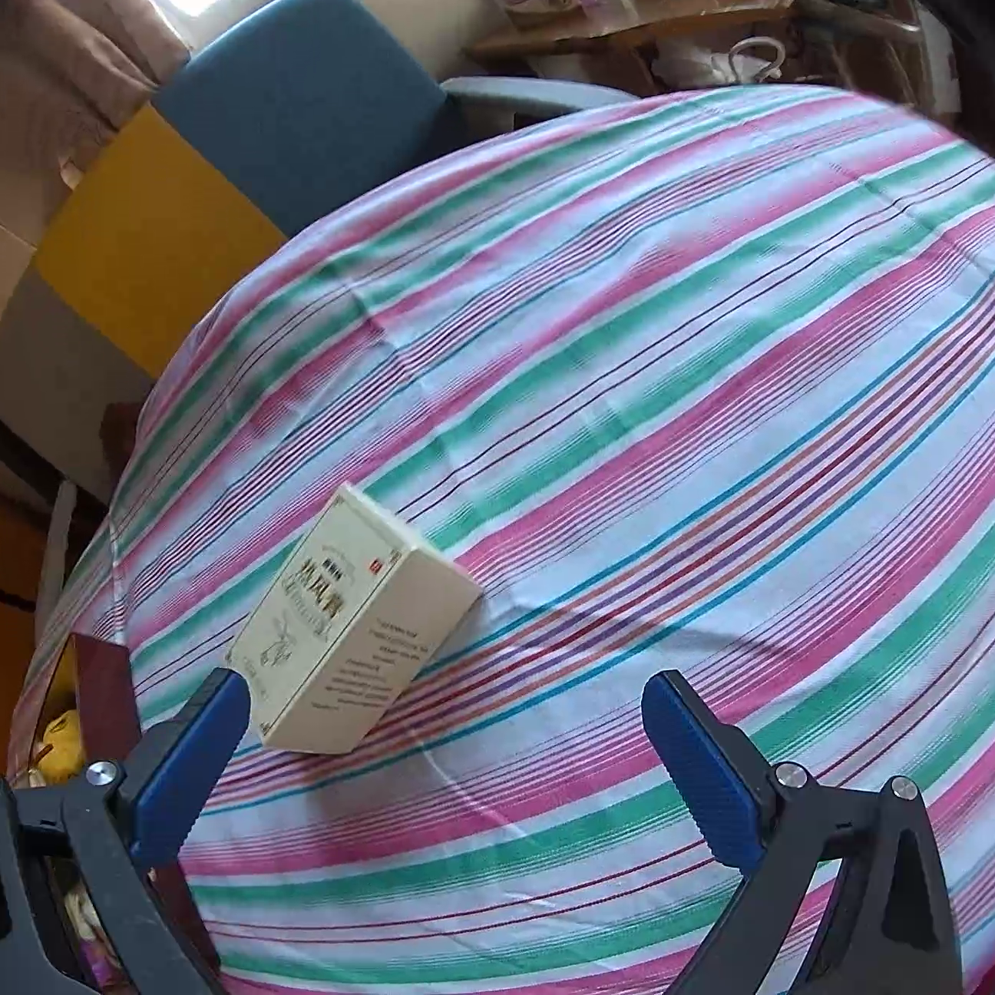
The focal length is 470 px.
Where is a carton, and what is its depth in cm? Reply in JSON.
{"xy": [357, 635], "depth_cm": 15.9}
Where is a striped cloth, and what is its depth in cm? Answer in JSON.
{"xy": [679, 381], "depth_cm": 17.5}
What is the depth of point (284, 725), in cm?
16.0
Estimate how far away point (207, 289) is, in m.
0.684
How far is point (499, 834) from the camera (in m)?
0.148
